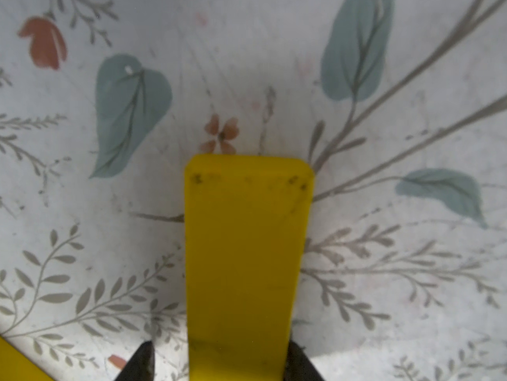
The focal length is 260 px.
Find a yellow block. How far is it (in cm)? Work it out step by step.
Location: (247, 291)
Opposite edges: (186, 295), (293, 302)
Span in pixels = √((293 - 186)² + (302 - 295)²) = 107 px
Real span ≈ 3.0 cm
Distance from the camera = focal length · real span / span in pixels = 260 · 3.0 / 107 = 7.3 cm
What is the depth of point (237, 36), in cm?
6.1
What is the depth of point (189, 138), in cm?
7.0
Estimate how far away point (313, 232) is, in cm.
7.7
